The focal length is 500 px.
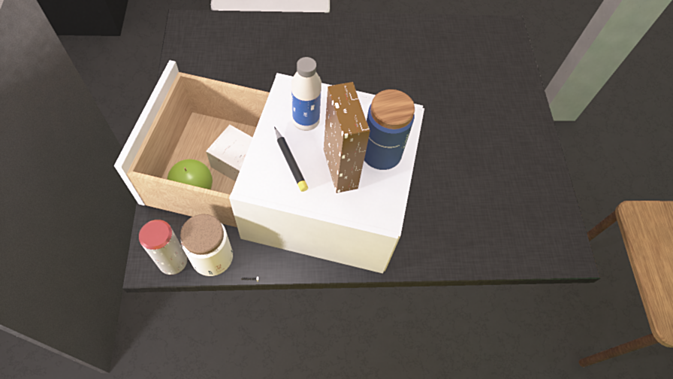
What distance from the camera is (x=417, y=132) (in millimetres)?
905

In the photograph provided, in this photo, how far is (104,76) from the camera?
88.21 inches

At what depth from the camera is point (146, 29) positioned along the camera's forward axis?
2385 mm

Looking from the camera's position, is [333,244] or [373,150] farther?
[333,244]

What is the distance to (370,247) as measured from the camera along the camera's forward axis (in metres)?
0.860

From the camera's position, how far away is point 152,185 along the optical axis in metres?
0.891

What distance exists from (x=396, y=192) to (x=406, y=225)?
179mm

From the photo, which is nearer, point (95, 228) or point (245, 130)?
point (245, 130)

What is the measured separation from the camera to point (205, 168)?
95.5 centimetres

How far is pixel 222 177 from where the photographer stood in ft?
3.340

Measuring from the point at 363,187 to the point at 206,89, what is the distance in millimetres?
396

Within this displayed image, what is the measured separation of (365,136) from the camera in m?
0.703

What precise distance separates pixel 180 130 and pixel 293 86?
0.353m

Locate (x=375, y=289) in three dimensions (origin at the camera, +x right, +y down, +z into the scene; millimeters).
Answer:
(145, 369, 1852)

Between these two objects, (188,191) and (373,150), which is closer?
(373,150)

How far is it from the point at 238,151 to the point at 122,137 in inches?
52.32

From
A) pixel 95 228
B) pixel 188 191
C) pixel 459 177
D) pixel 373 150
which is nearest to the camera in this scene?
pixel 373 150

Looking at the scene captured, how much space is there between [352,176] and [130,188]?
42.2 cm

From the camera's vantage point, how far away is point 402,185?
85.2cm

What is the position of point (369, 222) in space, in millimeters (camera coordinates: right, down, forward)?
(53, 54, 815)

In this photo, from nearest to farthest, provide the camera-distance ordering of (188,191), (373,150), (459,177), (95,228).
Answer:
(373,150)
(188,191)
(459,177)
(95,228)

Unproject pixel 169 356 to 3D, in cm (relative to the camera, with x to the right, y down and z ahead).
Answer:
(-56.5, 56.2, 170.1)

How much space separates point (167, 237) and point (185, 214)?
0.518ft
